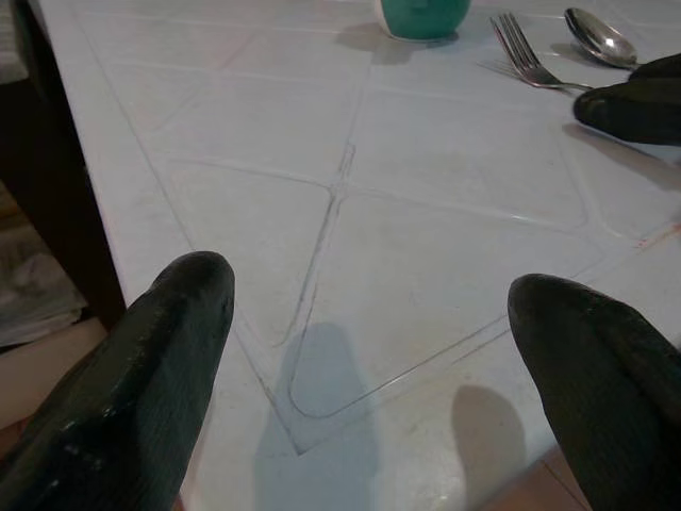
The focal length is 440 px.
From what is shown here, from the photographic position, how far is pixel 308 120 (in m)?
0.257

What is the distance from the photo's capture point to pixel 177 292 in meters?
0.077

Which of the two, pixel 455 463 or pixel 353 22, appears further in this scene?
pixel 353 22

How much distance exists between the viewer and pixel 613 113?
22.3 cm

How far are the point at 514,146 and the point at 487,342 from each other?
0.131 m

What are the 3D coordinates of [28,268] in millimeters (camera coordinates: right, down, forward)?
(-638, 23, 873)

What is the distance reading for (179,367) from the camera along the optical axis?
7.0 centimetres

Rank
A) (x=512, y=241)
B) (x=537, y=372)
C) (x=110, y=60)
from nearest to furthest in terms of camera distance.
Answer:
(x=537, y=372) → (x=512, y=241) → (x=110, y=60)

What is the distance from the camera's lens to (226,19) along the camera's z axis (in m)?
0.415

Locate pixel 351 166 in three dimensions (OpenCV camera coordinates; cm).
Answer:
(0.3, -4.6, 22.0)

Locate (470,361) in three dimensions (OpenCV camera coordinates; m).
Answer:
(0.039, 0.033, 0.137)

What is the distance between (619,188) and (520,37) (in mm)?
155

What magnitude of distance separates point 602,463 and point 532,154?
0.609 ft

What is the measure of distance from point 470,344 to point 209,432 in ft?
0.275

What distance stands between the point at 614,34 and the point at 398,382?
31.4 centimetres

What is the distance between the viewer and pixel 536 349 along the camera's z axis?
3.51 inches

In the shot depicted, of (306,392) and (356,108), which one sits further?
(356,108)

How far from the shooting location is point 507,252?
0.172 meters

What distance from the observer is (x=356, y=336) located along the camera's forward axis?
145 millimetres

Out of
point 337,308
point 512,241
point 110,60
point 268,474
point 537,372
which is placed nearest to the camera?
point 537,372

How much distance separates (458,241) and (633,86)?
130 mm

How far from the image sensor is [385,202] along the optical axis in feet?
0.650

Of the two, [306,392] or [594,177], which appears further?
[594,177]
